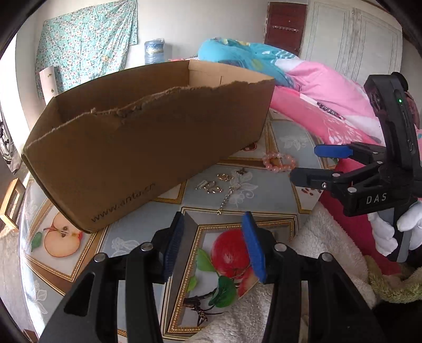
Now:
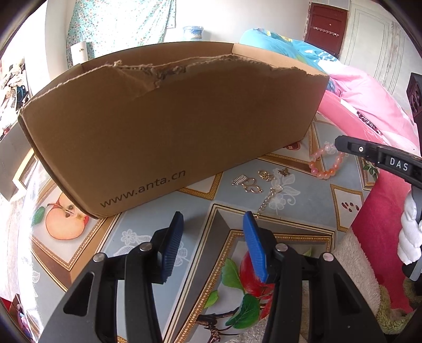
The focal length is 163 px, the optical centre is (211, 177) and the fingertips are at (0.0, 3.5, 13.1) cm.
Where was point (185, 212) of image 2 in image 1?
[159, 216]
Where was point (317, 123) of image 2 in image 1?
[273, 122]
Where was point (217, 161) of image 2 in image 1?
[180, 171]
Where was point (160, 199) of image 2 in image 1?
[138, 209]
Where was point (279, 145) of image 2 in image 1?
[236, 149]
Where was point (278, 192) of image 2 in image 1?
[237, 189]
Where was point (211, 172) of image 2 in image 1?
[176, 181]
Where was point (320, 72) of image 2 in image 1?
[267, 75]
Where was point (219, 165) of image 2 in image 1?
[183, 175]
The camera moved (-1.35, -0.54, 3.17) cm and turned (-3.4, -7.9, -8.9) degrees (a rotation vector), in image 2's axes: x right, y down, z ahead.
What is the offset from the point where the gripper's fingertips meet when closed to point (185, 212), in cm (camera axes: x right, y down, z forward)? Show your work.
In image 1: (159, 216)
Lens distortion: too large to triangulate
Depth by eye ≈ 13.6 cm
Right of the camera = (x − centre x) × depth ÷ focal length = (185 − 211) × 13.6 ÷ 163 = -2.2 cm
Down from the camera = (y − centre y) × depth ÷ focal length = (212 − 177) × 13.6 ÷ 163 = 2.9 cm
From the fingertips = (right, down, depth) − fingertips = (-2.2, 2.9, 13.6) − (0.0, 3.5, 13.1) = (-2.2, -0.6, 0.5) cm
Between the fingers? maybe
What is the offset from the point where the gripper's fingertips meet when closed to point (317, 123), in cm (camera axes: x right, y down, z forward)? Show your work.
In image 1: (273, 122)
Lens distortion: too large to triangulate
Depth by eye ≈ 24.5 cm
Right of the camera ≈ 20.0 cm
Down from the camera ≈ -10.1 cm
From the fingertips = (right, down, depth) − fingertips = (20.0, -10.1, 24.5) − (0.0, 3.5, 13.1) = (20.0, -13.6, 11.4) cm
Between the fingers? no
